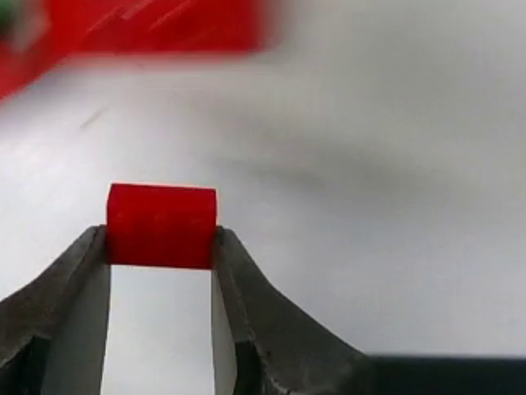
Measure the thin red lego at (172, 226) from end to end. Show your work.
Actual span ≈ 2.4 cm
Opposite edges: (108, 223), (215, 229)
Apparent span = √((215 − 108)² + (229 − 223)²) = 107 px
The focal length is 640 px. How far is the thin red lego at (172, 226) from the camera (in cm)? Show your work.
Distance from the camera = focal length × actual span / apparent span = 640 × 2.4 / 107 = 14.4 cm
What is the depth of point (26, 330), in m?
0.086
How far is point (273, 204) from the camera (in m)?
0.207
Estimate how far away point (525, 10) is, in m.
0.183
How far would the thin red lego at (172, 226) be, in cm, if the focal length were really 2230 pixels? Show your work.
Distance from the camera = focal length × actual span / apparent span = 2230 × 2.4 / 107 = 50.0 cm
